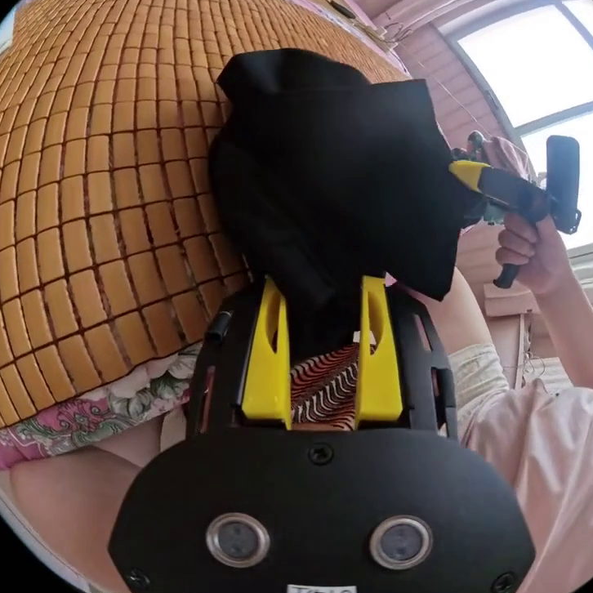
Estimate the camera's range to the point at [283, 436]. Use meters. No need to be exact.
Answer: 0.05
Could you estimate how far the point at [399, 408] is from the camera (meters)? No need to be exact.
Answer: 0.06
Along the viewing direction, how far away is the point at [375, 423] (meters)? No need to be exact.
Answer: 0.06
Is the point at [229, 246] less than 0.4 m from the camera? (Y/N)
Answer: Y
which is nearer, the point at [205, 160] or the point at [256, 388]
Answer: point at [256, 388]
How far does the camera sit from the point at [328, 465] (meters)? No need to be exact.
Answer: 0.05
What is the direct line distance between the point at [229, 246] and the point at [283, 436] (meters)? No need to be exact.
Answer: 0.16
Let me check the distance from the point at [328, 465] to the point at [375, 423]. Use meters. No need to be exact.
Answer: 0.02
